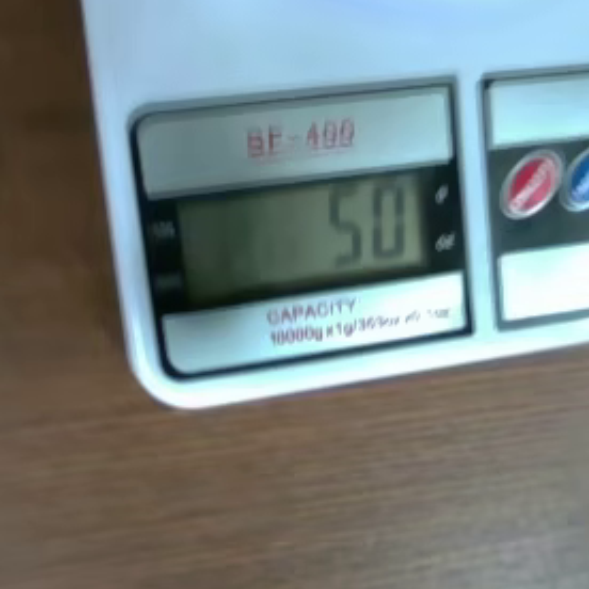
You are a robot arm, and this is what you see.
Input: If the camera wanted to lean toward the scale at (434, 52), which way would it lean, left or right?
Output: right
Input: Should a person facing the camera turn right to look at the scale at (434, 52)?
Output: no
